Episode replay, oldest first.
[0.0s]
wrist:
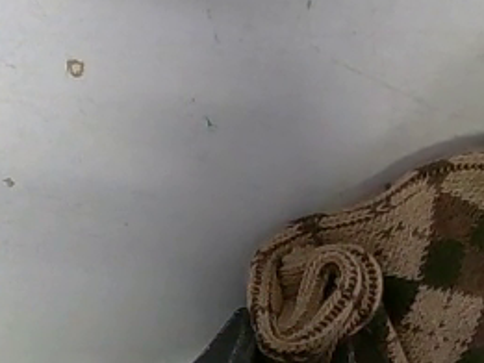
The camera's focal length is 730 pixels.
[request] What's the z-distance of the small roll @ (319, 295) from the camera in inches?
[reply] 5.4
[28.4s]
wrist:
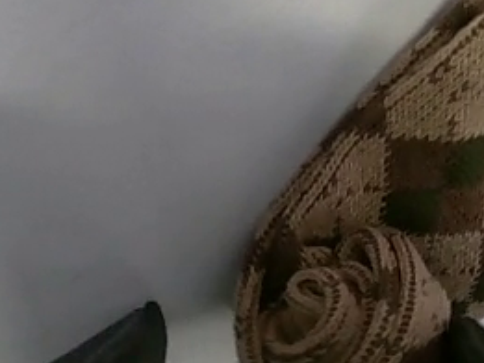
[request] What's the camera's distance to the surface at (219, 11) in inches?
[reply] 5.0
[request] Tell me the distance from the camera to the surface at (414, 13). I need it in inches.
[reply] 5.6
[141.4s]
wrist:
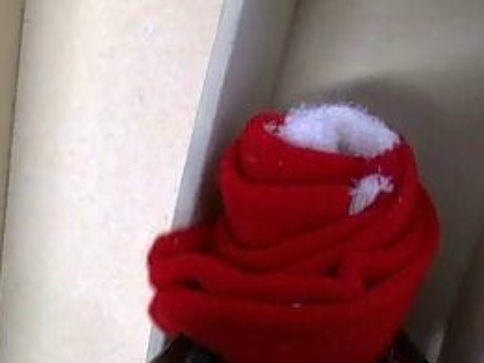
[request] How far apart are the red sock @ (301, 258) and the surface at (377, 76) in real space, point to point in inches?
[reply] 2.1
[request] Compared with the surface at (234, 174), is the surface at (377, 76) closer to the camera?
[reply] no
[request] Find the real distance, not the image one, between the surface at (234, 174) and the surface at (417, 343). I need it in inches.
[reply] 2.8
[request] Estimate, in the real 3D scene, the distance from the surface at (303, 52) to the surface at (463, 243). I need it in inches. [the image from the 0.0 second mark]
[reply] 2.1
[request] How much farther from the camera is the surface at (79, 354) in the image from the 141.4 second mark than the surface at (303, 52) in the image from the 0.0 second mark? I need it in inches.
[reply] 2.2
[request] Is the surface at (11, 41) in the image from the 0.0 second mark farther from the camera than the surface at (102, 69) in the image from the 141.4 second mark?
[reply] no
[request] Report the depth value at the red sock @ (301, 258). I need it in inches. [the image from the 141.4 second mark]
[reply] 4.5
